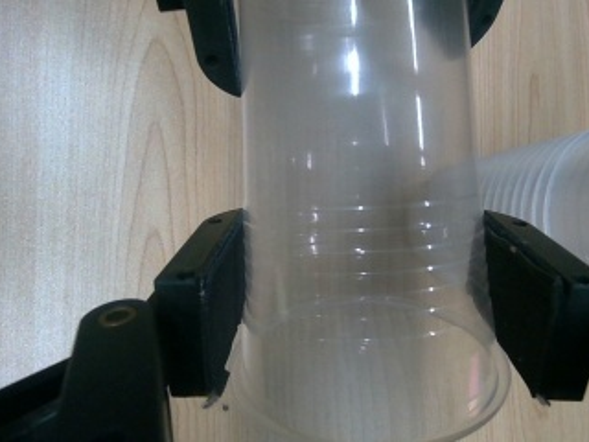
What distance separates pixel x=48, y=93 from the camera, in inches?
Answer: about 7.0 inches
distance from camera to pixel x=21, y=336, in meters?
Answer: about 0.172 meters
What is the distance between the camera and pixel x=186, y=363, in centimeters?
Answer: about 7.2 centimeters
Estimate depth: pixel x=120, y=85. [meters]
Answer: about 0.184 meters
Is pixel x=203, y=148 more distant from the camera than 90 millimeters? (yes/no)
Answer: yes
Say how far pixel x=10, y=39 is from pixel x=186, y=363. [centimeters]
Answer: about 17.5 centimeters
